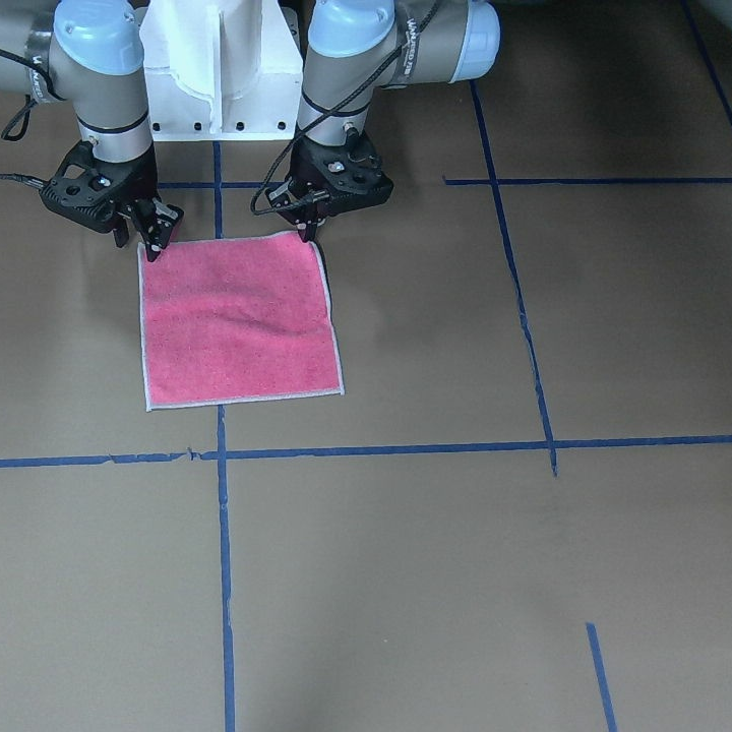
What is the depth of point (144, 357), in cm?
87.9
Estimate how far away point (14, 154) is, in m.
1.005
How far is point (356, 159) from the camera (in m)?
0.769
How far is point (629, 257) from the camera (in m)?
0.974
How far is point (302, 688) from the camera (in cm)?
73.2
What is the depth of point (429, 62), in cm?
70.0
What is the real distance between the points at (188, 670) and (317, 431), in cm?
30.3
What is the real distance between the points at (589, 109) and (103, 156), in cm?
76.9
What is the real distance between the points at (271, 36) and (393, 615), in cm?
80.1
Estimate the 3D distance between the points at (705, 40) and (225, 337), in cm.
95.9
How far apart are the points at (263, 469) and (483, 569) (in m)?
0.273
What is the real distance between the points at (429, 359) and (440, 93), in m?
0.458
